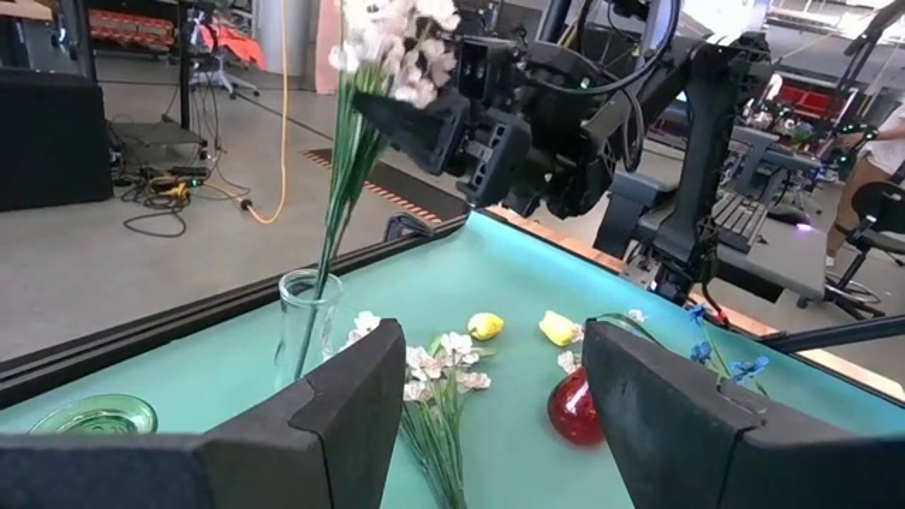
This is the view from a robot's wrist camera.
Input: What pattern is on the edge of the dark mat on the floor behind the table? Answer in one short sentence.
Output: It has diagonal warning stripes in orange and black.
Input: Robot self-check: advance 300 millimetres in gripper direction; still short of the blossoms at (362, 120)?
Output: no
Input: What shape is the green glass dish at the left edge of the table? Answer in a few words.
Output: Round and shallow
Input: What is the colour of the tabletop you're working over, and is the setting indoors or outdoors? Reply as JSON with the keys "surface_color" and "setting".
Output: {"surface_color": "teal green", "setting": "indoors"}
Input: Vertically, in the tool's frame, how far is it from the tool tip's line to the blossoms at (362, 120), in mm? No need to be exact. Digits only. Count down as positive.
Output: -37
